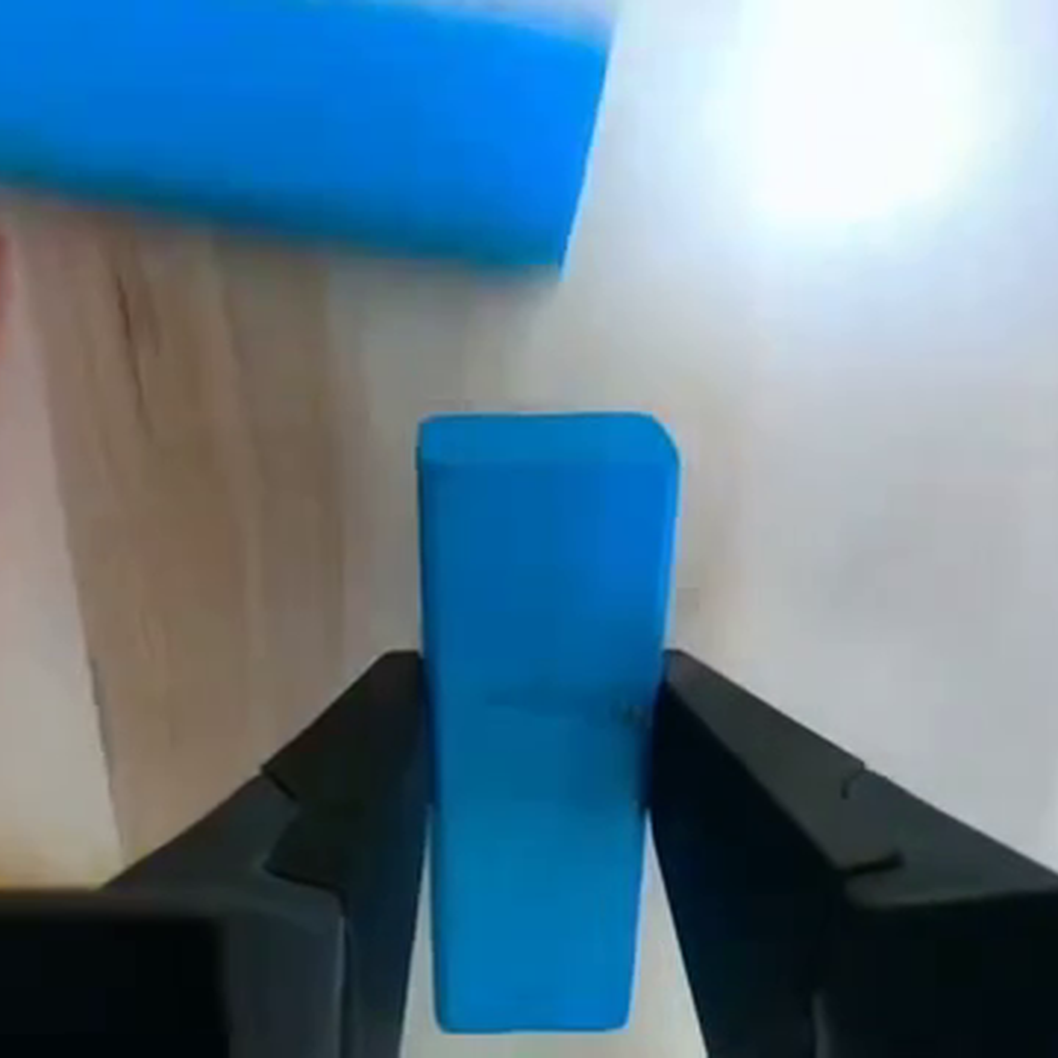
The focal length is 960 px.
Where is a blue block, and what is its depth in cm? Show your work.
Pixel: (545, 486)
Opposite edges: (433, 722), (648, 722)
Span in the image = 648 − 433 = 215 px
Real span ≈ 2.1 cm
Distance = focal length × real span / span in the image = 960 × 2.1 / 215 = 9.4 cm
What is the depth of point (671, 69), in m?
0.106
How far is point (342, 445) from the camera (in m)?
0.122
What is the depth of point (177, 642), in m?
0.133
